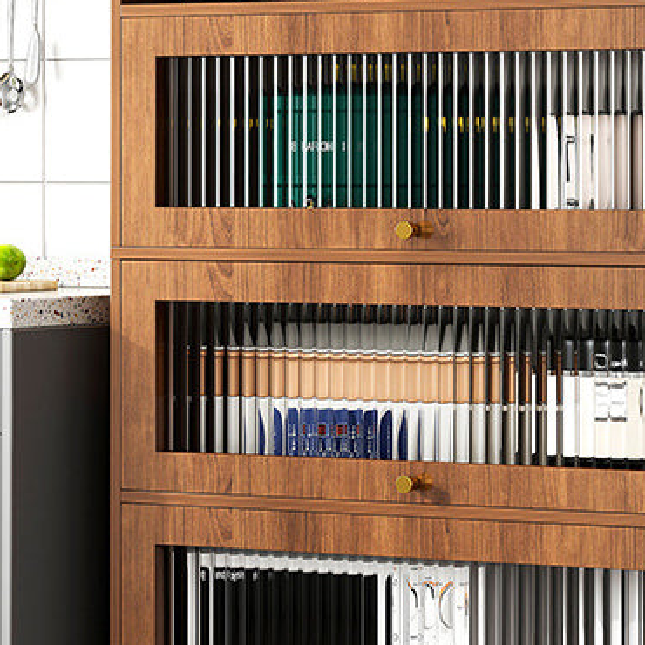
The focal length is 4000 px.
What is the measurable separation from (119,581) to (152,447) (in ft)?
0.75

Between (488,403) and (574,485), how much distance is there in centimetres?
23

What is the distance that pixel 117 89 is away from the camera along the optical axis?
646 cm

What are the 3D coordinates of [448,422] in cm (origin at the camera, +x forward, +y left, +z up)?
(617, -19, -15)

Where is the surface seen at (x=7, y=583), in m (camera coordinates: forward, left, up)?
(6.33, 0.50, -0.41)

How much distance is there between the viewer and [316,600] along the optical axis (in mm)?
6329

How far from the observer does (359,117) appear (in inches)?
246

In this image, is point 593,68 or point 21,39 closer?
point 593,68

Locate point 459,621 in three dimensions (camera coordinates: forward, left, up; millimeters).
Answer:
(6180, -211, -462)

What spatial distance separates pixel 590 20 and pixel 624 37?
0.07 meters

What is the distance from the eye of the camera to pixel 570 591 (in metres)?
6.06

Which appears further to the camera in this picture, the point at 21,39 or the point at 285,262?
the point at 21,39

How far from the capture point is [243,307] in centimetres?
639

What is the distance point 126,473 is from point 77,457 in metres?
0.15

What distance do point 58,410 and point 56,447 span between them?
2.3 inches

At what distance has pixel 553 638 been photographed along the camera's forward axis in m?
6.09

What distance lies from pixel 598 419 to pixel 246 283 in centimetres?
66

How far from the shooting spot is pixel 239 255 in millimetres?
6321

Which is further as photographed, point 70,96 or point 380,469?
point 70,96

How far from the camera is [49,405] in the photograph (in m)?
6.46

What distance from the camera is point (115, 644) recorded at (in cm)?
647
